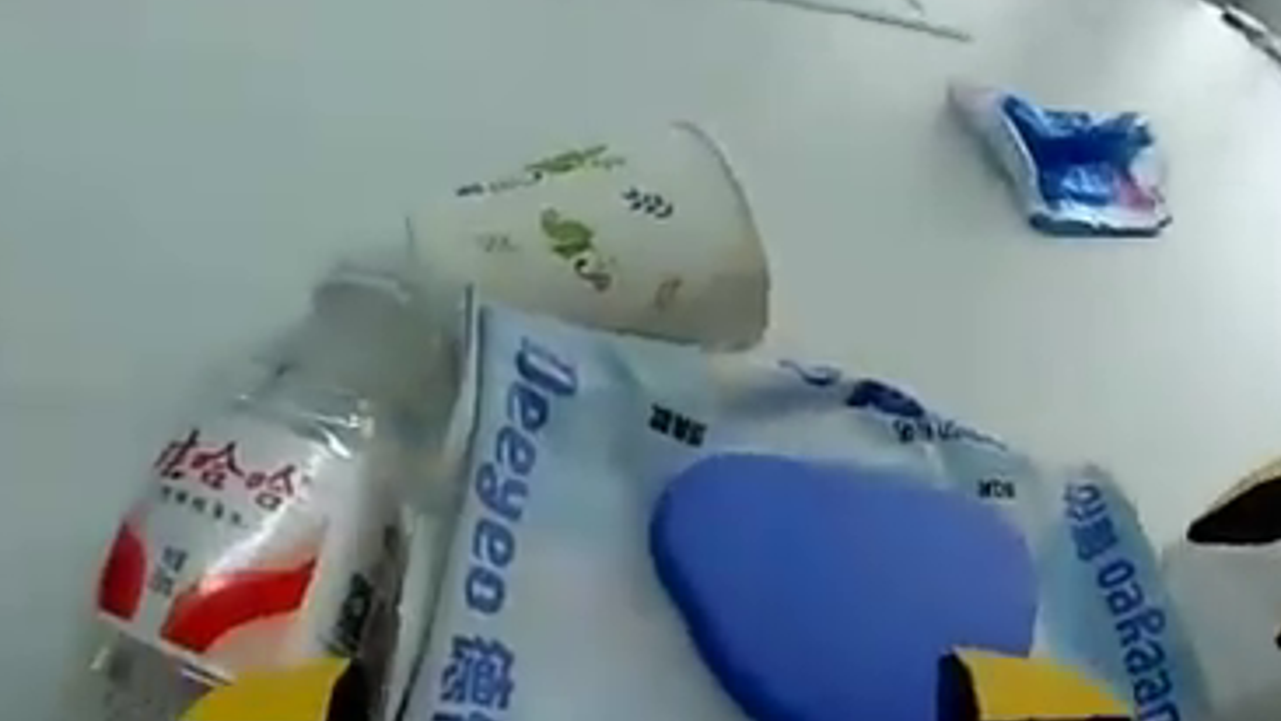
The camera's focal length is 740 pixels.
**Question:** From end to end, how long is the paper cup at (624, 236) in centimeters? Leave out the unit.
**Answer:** 7.6

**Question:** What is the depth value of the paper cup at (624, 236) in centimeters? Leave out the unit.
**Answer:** 17.1

